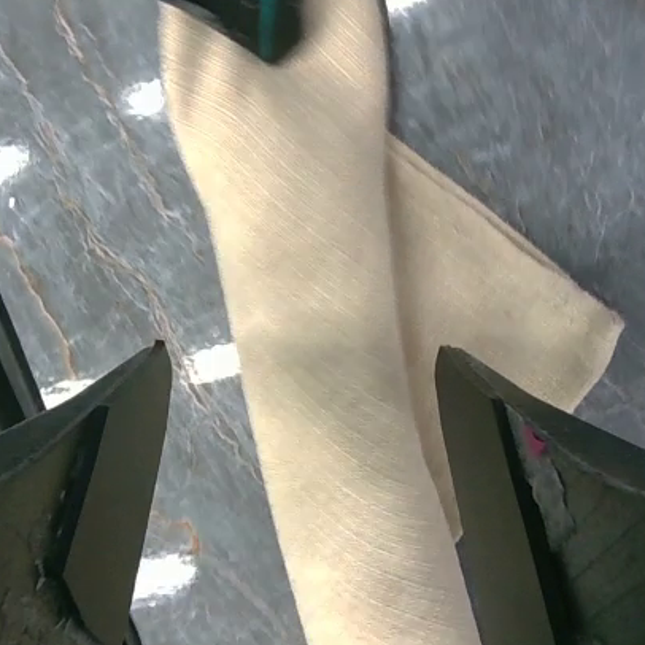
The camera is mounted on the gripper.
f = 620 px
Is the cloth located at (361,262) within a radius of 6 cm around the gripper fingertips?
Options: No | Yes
Yes
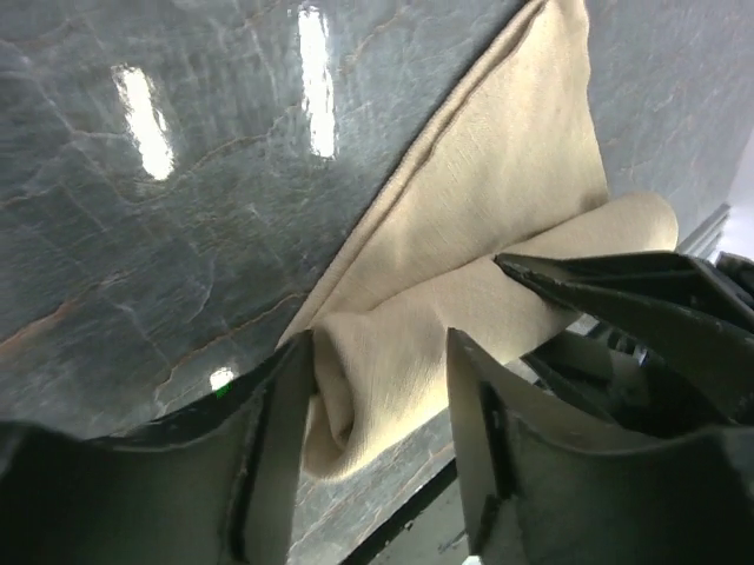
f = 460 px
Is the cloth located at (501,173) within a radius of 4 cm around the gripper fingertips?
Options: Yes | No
No
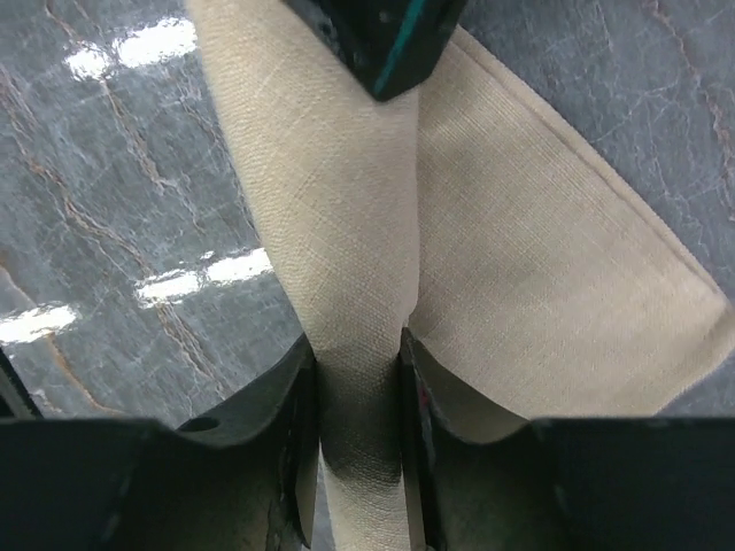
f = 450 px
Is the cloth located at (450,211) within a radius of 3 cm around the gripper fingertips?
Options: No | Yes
No
